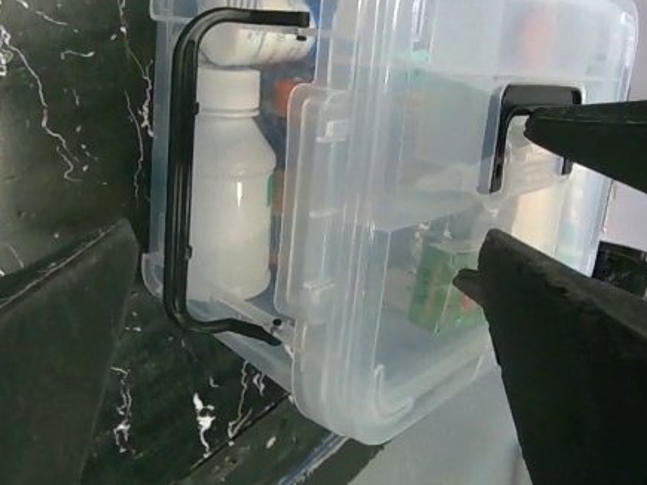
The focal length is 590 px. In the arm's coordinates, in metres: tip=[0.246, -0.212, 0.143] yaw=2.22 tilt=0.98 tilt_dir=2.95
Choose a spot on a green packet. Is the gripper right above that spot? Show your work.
Green packet: at (442, 308)
Spot straight below the gripper: (184, 194)
Error right in the picture ≈ 0.068 m
Error up in the picture ≈ -0.048 m
Picture right, in the arm's axes = (cos(yaw), sin(yaw)) = (cos(2.22), sin(2.22)) = (-0.605, 0.797)
Picture up, in the arm's axes = (-sin(yaw), cos(yaw)) = (-0.797, -0.605)
Move = error right · picture right + error up · picture up = 0.068 · (-0.605, 0.797) + (-0.048) · (-0.797, -0.605) = (-0.003, 0.083) m
Target = tip + move = (0.246, -0.212) + (-0.003, 0.083) = (0.243, -0.129) m
Distance to move = √((-0.003)² + 0.083²) = 0.083 m
Lined up (within 0.02 m)? 0.083 ≥ 0.02, so no
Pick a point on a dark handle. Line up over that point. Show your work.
Dark handle: at (183, 107)
Spot straight below the gripper: (184, 194)
Error right in the picture ≈ 0.002 m
Error up in the picture ≈ 0.027 m
Picture right, in the arm's axes = (cos(yaw), sin(yaw)) = (cos(2.22), sin(2.22)) = (-0.605, 0.797)
Picture up, in the arm's axes = (-sin(yaw), cos(yaw)) = (-0.797, -0.605)
Move = error right · picture right + error up · picture up = 0.002 · (-0.605, 0.797) + 0.027 · (-0.797, -0.605) = (-0.023, -0.015) m
Target = tip + move = (0.246, -0.212) + (-0.023, -0.015) = (0.223, -0.227) m
Distance to move = √((-0.023)² + (-0.015)²) = 0.027 m
Already lined up (within 0.02 m)? 0.027 ≥ 0.02, so no
